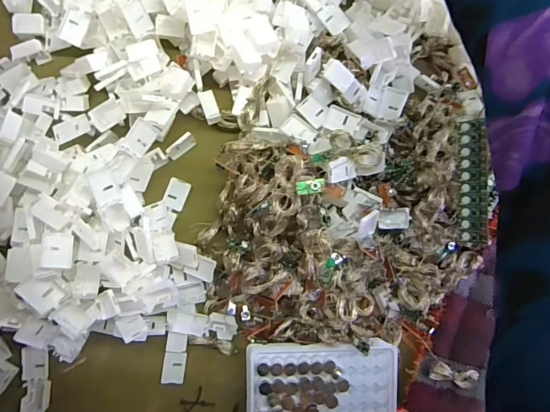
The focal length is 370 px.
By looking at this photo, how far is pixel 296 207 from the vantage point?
0.289 m

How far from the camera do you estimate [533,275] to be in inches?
7.28

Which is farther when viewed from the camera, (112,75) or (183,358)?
(183,358)

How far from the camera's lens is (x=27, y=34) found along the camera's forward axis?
1.032 ft

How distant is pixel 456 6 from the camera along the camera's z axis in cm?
22.9

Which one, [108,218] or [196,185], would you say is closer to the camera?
[108,218]

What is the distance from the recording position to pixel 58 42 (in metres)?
0.324

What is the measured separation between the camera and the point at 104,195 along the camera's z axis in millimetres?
274

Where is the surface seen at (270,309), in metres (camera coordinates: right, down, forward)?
(-0.004, 0.095, 0.339)

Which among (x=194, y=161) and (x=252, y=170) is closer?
(x=252, y=170)

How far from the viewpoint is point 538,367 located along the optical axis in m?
0.172

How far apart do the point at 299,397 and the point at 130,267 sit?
177 mm

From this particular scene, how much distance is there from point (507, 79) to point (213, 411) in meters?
0.344

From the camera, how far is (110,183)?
0.276 m

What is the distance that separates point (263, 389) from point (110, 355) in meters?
0.137

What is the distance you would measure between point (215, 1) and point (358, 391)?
0.350 meters

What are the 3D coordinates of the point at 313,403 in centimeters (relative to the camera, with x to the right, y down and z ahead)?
(3.3, 16.8, 31.2)

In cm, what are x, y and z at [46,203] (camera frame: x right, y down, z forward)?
(-16.5, -0.2, 26.7)

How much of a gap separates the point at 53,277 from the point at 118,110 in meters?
0.138

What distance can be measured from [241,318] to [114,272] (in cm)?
11.6

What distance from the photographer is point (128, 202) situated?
0.289 meters
